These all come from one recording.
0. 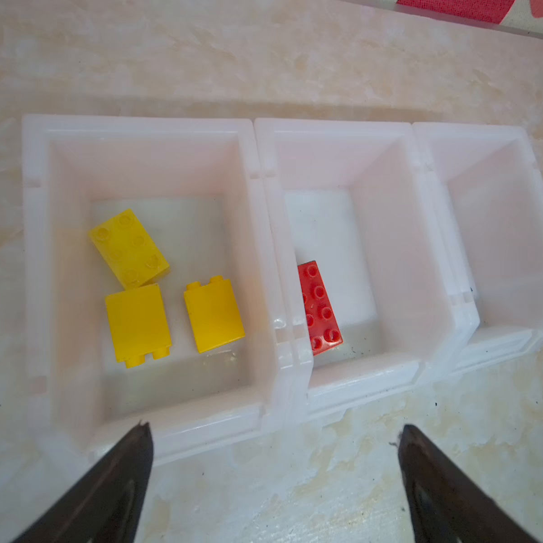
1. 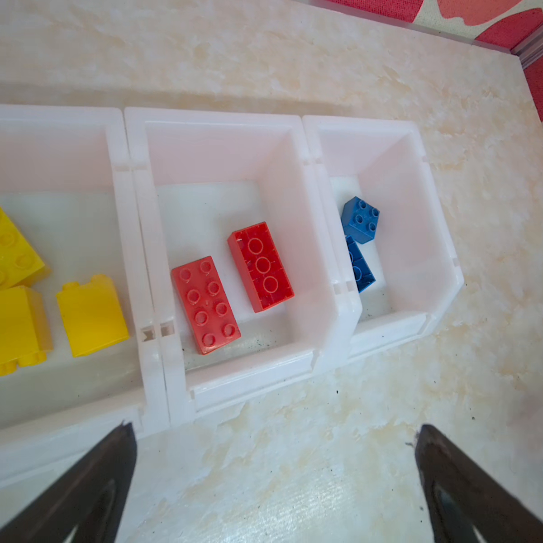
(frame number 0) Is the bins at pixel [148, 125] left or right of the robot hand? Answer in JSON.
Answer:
{"result": "left"}
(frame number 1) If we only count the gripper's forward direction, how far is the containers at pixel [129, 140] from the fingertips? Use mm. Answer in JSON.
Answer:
{"result_mm": 126}
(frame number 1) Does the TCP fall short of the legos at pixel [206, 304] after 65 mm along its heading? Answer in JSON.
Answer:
{"result": true}
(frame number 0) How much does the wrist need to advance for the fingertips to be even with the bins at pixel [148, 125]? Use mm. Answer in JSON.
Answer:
{"result_mm": 124}
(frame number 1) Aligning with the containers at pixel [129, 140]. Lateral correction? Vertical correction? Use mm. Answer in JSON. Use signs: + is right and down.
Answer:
{"right_mm": -82, "down_mm": -69}
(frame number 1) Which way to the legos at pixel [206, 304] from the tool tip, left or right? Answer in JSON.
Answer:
{"result": "left"}
